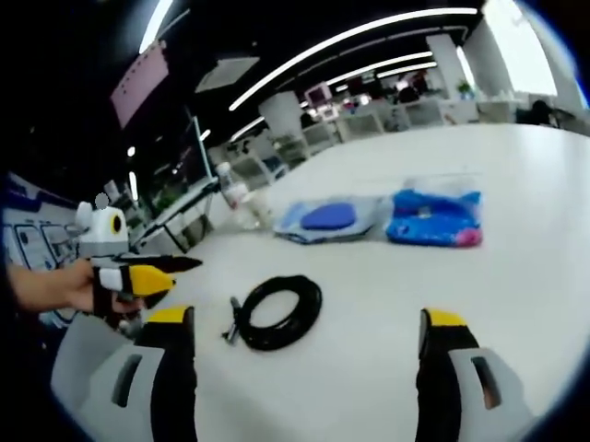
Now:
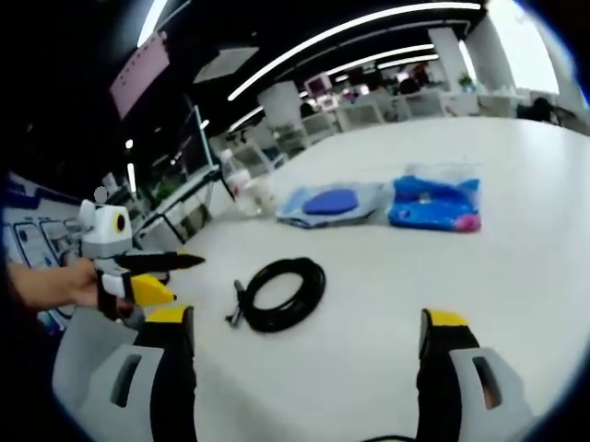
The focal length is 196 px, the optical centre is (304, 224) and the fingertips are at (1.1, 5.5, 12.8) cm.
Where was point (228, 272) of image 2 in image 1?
[225, 286]
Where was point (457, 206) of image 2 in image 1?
[458, 220]
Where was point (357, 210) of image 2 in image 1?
[355, 225]
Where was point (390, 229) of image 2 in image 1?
[388, 245]
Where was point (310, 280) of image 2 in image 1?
[306, 297]
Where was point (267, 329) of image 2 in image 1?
[263, 347]
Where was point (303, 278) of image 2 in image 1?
[299, 296]
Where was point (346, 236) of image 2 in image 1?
[343, 252]
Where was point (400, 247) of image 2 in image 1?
[399, 263]
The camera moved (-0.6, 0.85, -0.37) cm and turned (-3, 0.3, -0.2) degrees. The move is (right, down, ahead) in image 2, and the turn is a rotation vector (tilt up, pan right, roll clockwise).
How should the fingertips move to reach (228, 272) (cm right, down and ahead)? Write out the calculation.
Same point in image 1: (225, 286)
Lens distortion: small
Without the rotation = (225, 286) rotated by (3, -0.3, 0.2) degrees = (225, 275)
Disparity in x = 225 - 228 = -3 px, too small to triangulate
Depth by eye: about 31.6 cm
Right of the camera: about -13.2 cm
Down from the camera: about 8.4 cm
From the fingertips = (right, down, depth) - fingertips = (-13.2, 8.4, 31.6) - (1.1, 5.5, 12.8) = (-14.3, 2.9, 18.8) cm
Between the fingers? no
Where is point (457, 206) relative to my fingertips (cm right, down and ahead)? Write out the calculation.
Same point in image 1: (458, 220)
Lens distortion: too large to triangulate
Depth by eye: about 19.7 cm
Right of the camera: about 20.0 cm
Down from the camera: about -2.3 cm
From the fingertips = (right, down, depth) - fingertips = (20.0, -2.3, 19.7) - (1.1, 5.5, 12.8) = (18.9, -7.8, 6.9) cm
Between the fingers? no
